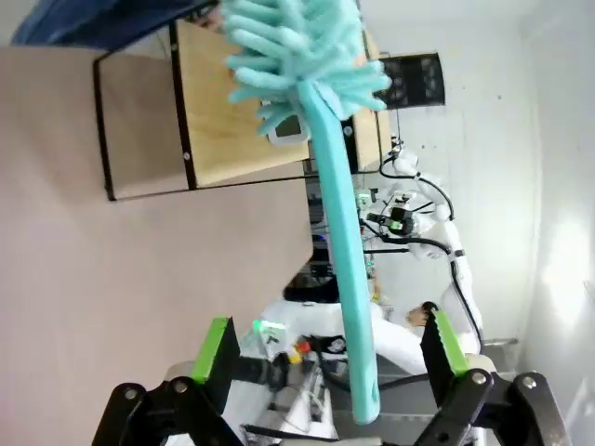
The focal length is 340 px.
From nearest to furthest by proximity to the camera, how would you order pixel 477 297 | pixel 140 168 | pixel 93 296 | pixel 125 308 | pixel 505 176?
pixel 93 296, pixel 125 308, pixel 140 168, pixel 505 176, pixel 477 297

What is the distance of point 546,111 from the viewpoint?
2496 mm

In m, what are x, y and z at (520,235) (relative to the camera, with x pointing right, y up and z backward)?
(2.489, -0.084, -3.217)

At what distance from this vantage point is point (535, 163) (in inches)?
114.64

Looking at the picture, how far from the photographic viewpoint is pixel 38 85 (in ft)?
0.964

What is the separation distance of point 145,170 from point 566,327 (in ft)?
11.451

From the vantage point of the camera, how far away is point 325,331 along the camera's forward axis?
106.7 centimetres

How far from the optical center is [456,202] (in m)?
3.413

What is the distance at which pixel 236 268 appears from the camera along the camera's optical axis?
0.735 metres

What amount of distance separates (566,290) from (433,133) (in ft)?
6.920

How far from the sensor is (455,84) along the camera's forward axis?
302.7 centimetres

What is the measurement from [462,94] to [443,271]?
77.54 inches

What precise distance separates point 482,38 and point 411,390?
12.854ft

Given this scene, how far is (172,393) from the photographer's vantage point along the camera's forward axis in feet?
0.304

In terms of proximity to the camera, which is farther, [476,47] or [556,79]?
[476,47]

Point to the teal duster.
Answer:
(346, 233)

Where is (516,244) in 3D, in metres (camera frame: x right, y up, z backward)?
(2.470, -0.190, -3.264)

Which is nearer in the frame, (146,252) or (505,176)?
(146,252)
